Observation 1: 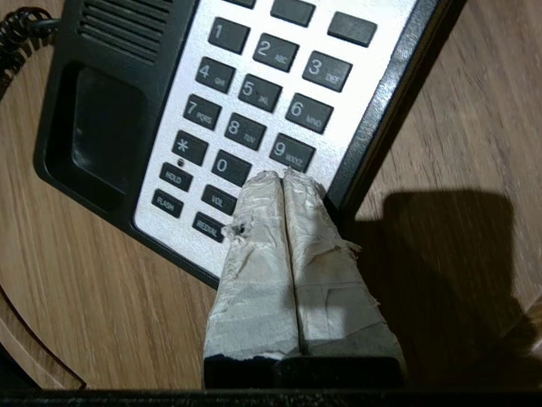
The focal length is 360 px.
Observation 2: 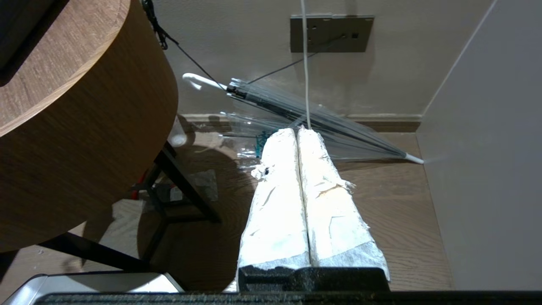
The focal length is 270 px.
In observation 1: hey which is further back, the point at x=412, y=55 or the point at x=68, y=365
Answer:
the point at x=68, y=365
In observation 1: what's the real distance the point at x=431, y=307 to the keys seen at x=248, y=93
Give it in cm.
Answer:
11.3 centimetres
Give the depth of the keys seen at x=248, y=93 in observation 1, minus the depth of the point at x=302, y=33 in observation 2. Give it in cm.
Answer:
-46.6 centimetres
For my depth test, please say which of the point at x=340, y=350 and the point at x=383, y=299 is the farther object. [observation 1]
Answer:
the point at x=383, y=299
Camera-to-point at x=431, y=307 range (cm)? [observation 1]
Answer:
15.3 centimetres
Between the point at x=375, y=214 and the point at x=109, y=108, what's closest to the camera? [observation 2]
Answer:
the point at x=109, y=108
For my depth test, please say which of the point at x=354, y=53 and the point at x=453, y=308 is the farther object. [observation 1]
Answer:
the point at x=453, y=308
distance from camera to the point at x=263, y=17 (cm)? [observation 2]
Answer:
57.6 centimetres
